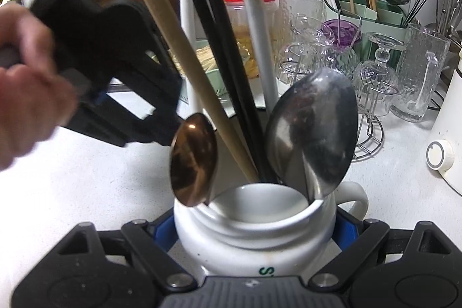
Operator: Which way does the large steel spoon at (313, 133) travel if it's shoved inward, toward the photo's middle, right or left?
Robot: Left.
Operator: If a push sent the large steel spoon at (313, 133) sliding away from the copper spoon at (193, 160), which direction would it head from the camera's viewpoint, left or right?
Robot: Right.
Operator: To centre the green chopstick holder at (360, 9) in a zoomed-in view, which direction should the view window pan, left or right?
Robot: Right.
